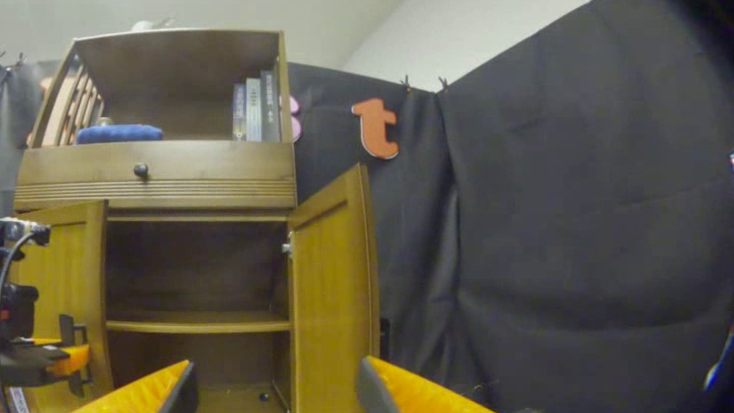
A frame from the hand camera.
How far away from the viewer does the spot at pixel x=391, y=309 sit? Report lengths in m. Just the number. 1.052
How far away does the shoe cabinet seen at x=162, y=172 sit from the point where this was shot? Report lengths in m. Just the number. 0.489
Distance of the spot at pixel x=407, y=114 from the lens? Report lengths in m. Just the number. 1.389
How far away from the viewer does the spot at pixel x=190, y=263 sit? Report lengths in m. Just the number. 0.806
